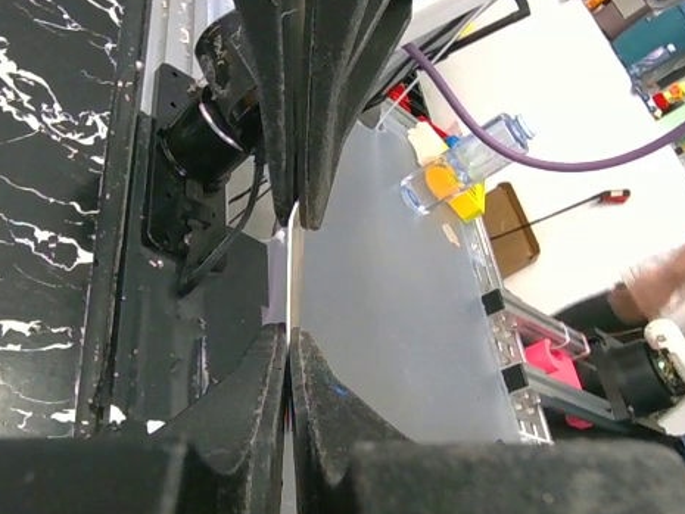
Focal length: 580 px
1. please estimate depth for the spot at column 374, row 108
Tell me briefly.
I'd say 803mm.
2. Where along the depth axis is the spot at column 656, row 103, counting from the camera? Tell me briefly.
Close to 2468mm.
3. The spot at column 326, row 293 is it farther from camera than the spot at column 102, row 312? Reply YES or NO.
YES
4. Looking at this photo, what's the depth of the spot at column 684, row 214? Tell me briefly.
2171mm.
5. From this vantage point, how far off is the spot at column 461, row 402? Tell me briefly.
Around 617mm.
